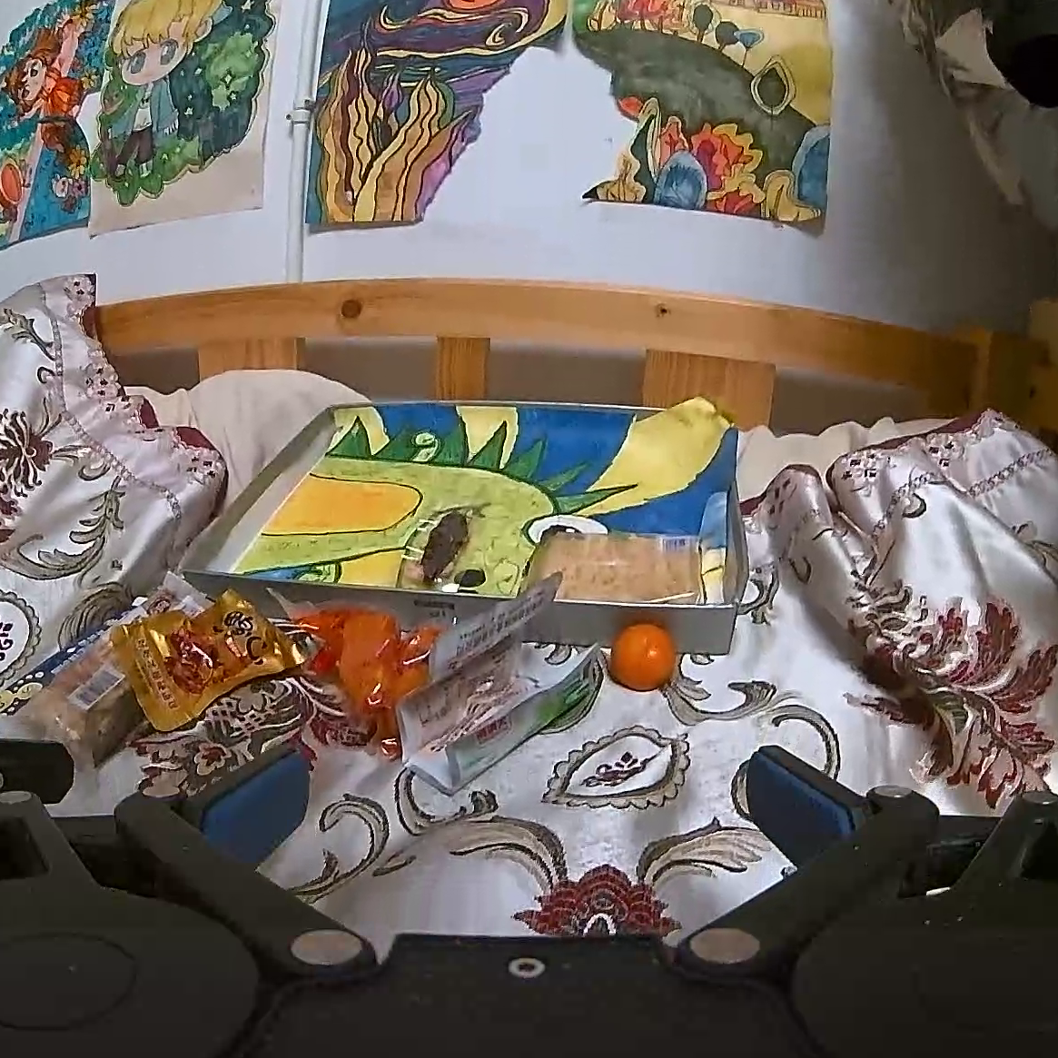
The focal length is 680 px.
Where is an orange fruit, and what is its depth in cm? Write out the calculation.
Location: (643, 657)
Edges: (609, 657), (677, 657)
Span in pixels = 677 - 609 = 68 px
Real span ≈ 3.4 cm
Distance = focal length × real span / span in pixels = 680 × 3.4 / 68 = 34.0 cm
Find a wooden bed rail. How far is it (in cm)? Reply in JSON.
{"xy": [724, 349], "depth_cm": 55.7}
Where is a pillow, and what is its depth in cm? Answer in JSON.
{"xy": [2, 500], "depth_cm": 42.0}
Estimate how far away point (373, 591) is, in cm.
38.0
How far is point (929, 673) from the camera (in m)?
0.264
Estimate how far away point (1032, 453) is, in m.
0.363
